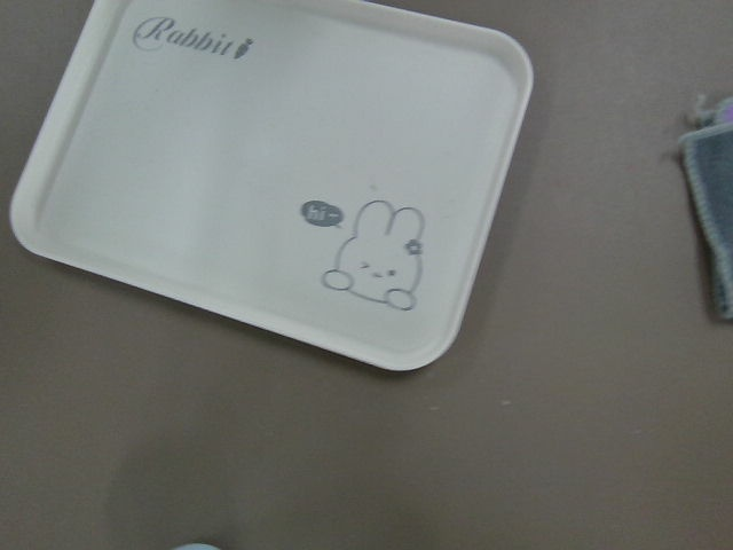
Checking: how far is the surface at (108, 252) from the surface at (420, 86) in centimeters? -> approximately 23.3 cm
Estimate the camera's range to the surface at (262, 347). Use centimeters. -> approximately 33.0 cm
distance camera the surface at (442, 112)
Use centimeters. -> approximately 34.1 cm
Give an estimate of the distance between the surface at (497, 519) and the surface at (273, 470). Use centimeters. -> approximately 13.3 cm
